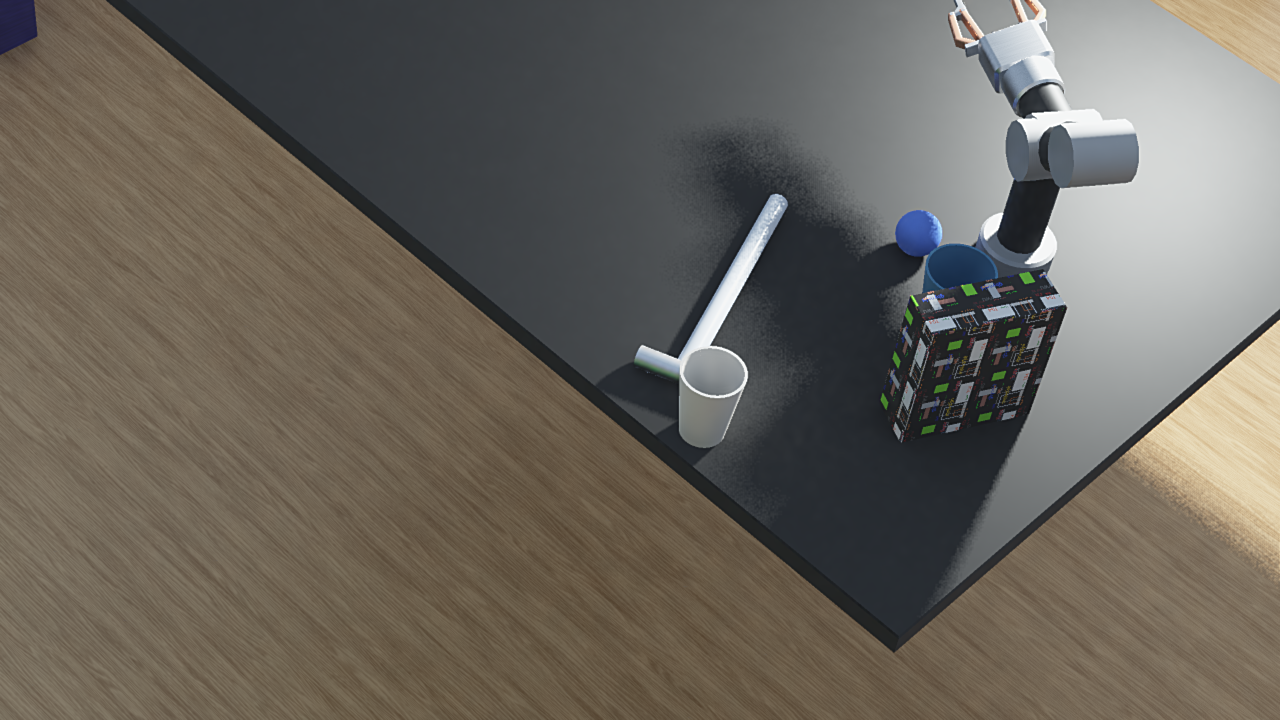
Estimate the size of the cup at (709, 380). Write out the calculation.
Physical size ~ 11.2 cm
Edge pixels: (685, 440), (723, 348)
Apparent size = sqrt((723 - 685)**2 + (440 - 348)**2) = 100 px
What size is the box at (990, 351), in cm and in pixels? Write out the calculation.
Physical size ~ 19.1 cm
Edge pixels: (888, 372), (1055, 338)
Apparent size = sqrt((1055 - 888)**2 + (372 - 338)**2) = 170 px
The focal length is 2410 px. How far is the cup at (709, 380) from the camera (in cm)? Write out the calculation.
Distance from the camera = focal length * physical size / apparent size = 2410 * 11.2 / 100 = 269.9 cm
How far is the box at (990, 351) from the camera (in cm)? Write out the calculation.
Distance from the camera = focal length * physical size / apparent size = 2410 * 19.1 / 170 = 270.8 cm
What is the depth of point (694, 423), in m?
2.675
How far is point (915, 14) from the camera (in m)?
3.255
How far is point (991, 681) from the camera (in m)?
3.635
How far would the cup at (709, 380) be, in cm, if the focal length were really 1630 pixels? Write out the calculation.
Distance from the camera = focal length * physical size / apparent size = 1630 * 11.2 / 100 = 182.6 cm
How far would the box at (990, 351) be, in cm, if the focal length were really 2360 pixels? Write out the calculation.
Distance from the camera = focal length * physical size / apparent size = 2360 * 19.1 / 170 = 265.2 cm
